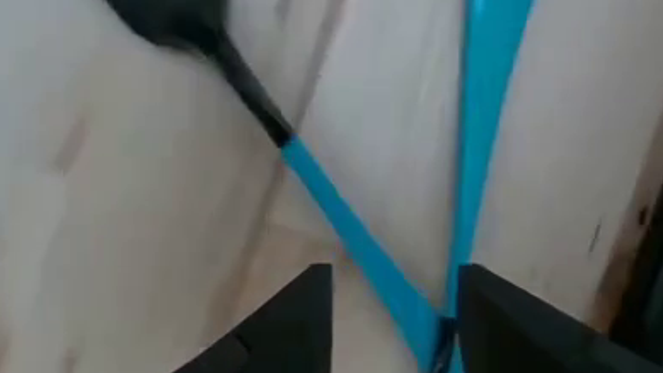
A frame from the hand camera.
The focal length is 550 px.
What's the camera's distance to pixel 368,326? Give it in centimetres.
13.4 cm, roughly.
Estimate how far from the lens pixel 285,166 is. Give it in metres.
It's roughly 0.130 m from the lens.
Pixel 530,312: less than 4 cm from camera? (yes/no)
no
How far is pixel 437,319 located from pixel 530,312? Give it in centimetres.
It comes to 5.4 cm.
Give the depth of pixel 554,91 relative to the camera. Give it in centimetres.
Its depth is about 14.0 cm.
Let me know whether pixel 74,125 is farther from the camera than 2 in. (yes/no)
yes
